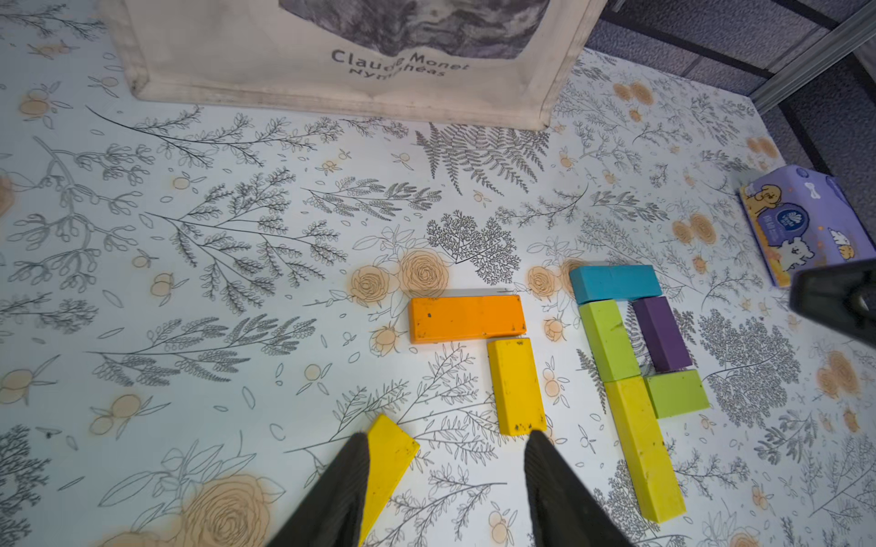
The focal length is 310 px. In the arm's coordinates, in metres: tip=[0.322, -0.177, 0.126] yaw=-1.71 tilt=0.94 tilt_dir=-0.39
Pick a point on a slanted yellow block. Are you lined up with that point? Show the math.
Slanted yellow block: at (391, 455)
Going straight down, the gripper lands at: (389, 434)
Offset right in the image ≈ 0.002 m
Offset up in the image ≈ -0.010 m
Image right, in the arm's axes = (cos(yaw), sin(yaw)) = (cos(-1.71), sin(-1.71)) = (-0.139, -0.990)
Image up, in the arm's axes = (-sin(yaw), cos(yaw)) = (0.990, -0.139)
Move = offset right × image right + offset up × image up = 0.002 × (-0.139, -0.990) + (-0.010) × (0.990, -0.139) = (-0.010, -0.001) m
Goal = tip + move = (0.322, -0.177) + (-0.010, -0.001) = (0.312, -0.178) m
Length of the move = √((-0.010)² + (-0.001)²) = 0.010 m
Lined up (within 0.02 m)? 0.010 < 0.02, so yes
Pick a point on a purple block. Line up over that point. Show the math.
Purple block: at (660, 334)
Going straight down, the gripper lands at: (389, 434)
Offset right in the image ≈ 0.234 m
Offset up in the image ≈ 0.071 m
Image right, in the arm's axes = (cos(yaw), sin(yaw)) = (cos(-1.71), sin(-1.71)) = (-0.139, -0.990)
Image up, in the arm's axes = (-sin(yaw), cos(yaw)) = (0.990, -0.139)
Move = offset right × image right + offset up × image up = 0.234 × (-0.139, -0.990) + 0.071 × (0.990, -0.139) = (0.038, -0.242) m
Goal = tip + move = (0.322, -0.177) + (0.038, -0.242) = (0.360, -0.419) m
Length of the move = √(0.038² + (-0.242)²) = 0.245 m
Already lined up (within 0.02 m)? 0.245 ≥ 0.02, so no
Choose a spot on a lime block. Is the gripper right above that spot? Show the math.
Lime block: at (609, 341)
Going straight down, the gripper lands at: (389, 434)
Offset right in the image ≈ 0.175 m
Offset up in the image ≈ 0.062 m
Image right, in the arm's axes = (cos(yaw), sin(yaw)) = (cos(-1.71), sin(-1.71)) = (-0.139, -0.990)
Image up, in the arm's axes = (-sin(yaw), cos(yaw)) = (0.990, -0.139)
Move = offset right × image right + offset up × image up = 0.175 × (-0.139, -0.990) + 0.062 × (0.990, -0.139) = (0.037, -0.182) m
Goal = tip + move = (0.322, -0.177) + (0.037, -0.182) = (0.359, -0.359) m
Length of the move = √(0.037² + (-0.182)²) = 0.186 m
Lined up (within 0.02 m)? 0.186 ≥ 0.02, so no
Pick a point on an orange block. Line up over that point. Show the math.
Orange block: at (466, 318)
Going straight down, the gripper lands at: (389, 434)
Offset right in the image ≈ 0.051 m
Offset up in the image ≈ 0.070 m
Image right, in the arm's axes = (cos(yaw), sin(yaw)) = (cos(-1.71), sin(-1.71)) = (-0.139, -0.990)
Image up, in the arm's axes = (-sin(yaw), cos(yaw)) = (0.990, -0.139)
Move = offset right × image right + offset up × image up = 0.051 × (-0.139, -0.990) + 0.070 × (0.990, -0.139) = (0.062, -0.060) m
Goal = tip + move = (0.322, -0.177) + (0.062, -0.060) = (0.384, -0.237) m
Length of the move = √(0.062² + (-0.060)²) = 0.086 m
Already lined up (within 0.02 m)? 0.086 ≥ 0.02, so no
